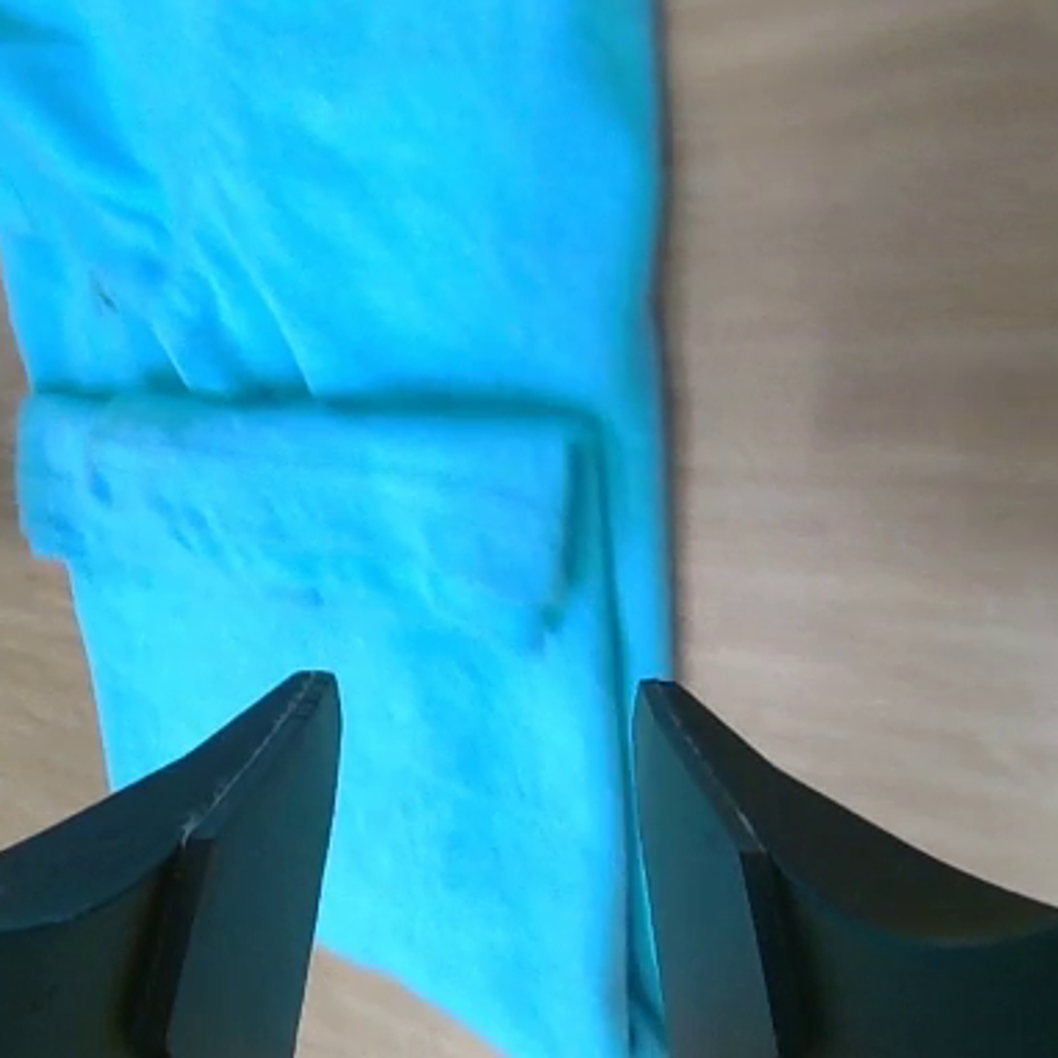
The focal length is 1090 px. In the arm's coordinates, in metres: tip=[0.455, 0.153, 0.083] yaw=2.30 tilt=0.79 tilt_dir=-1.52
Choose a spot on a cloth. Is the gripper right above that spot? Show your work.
Cloth: at (308, 167)
Going straight down, the gripper lands at: (709, 557)
Error right in the picture ≈ -0.081 m
Error up in the picture ≈ 0.064 m
Picture right, in the arm's axes = (cos(yaw), sin(yaw)) = (cos(2.30), sin(2.30)) = (-0.666, 0.746)
Picture up, in the arm's axes = (-sin(yaw), cos(yaw)) = (-0.746, -0.666)
Move = error right × picture right + error up × picture up = -0.081 × (-0.666, 0.746) + 0.064 × (-0.746, -0.666) = (0.006, -0.103) m
Goal = tip + move = (0.455, 0.153) + (0.006, -0.103) = (0.461, 0.050) m
Length of the move = √(0.006² + (-0.103)²) = 0.103 m
Lined up (within 0.02 m)? 0.103 ≥ 0.02, so no
